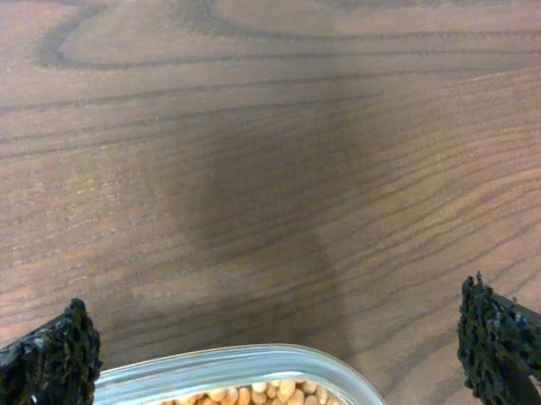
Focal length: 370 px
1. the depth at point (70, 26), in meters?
~0.232 metres
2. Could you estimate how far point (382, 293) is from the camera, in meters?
~0.204 metres
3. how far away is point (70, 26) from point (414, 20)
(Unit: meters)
~0.231 metres
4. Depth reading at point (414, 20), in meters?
~0.254 metres
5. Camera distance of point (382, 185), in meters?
~0.220 metres
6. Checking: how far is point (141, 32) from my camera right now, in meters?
~0.235 metres
